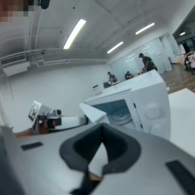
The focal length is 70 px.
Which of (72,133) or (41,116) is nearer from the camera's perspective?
(72,133)

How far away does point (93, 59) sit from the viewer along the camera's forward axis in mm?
3967

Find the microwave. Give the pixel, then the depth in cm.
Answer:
[145,103], 16.8 cm

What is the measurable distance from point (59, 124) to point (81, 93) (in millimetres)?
3498

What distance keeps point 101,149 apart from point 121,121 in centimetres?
21.1

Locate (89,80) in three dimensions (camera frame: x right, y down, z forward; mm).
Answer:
(-512, -1019, 4010)

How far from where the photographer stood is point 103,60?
15.900 feet

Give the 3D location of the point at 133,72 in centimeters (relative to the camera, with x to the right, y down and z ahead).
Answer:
(268.1, -185.7, 438.4)

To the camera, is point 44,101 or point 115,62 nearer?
point 44,101

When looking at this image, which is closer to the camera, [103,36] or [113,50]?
[103,36]

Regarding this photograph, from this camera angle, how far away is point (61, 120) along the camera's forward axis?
144 mm

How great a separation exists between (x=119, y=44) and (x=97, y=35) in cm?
146.2

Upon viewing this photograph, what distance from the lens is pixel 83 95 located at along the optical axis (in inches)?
140.98

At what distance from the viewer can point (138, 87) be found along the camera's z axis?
0.18 meters

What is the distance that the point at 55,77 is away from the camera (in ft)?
9.28

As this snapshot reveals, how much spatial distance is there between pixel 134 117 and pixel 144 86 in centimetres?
14.7

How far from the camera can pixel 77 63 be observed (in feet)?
12.14

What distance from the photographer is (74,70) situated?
138.27 inches
